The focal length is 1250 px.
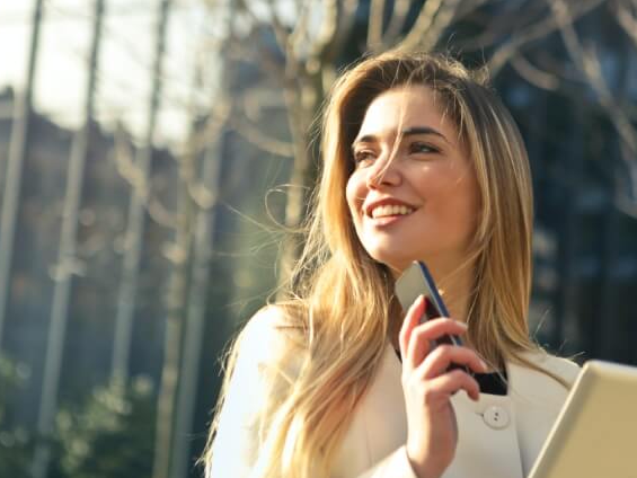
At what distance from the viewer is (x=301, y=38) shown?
606 cm

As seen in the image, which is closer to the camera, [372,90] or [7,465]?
[372,90]

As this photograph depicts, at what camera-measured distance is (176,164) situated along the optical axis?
1127 centimetres

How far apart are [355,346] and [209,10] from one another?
16.5ft

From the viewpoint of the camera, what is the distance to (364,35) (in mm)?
9869

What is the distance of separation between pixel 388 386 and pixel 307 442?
0.21 meters

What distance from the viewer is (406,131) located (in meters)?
2.11

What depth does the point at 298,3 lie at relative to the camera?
5.88 meters

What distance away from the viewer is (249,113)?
26.0 feet

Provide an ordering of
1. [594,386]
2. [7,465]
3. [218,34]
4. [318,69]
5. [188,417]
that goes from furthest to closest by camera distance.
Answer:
1. [188,417]
2. [7,465]
3. [218,34]
4. [318,69]
5. [594,386]

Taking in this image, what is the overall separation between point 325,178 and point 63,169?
34.0 feet

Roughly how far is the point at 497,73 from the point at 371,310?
823 centimetres

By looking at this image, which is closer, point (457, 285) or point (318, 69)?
point (457, 285)

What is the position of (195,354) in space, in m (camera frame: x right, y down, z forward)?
(-1.12, 1.05, 11.34)

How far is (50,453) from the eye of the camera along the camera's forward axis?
10.5 metres

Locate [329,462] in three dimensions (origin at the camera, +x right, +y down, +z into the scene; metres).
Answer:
(0.02, 0.34, 1.90)

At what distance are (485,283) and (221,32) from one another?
18.5 feet

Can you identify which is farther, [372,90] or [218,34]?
[218,34]

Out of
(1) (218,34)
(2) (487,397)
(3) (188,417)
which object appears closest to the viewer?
(2) (487,397)

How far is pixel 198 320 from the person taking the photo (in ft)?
37.0

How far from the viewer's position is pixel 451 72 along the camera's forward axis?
225 cm

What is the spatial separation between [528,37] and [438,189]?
413cm

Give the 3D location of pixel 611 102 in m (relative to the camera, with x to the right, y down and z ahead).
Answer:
(1.49, -0.70, 6.31)
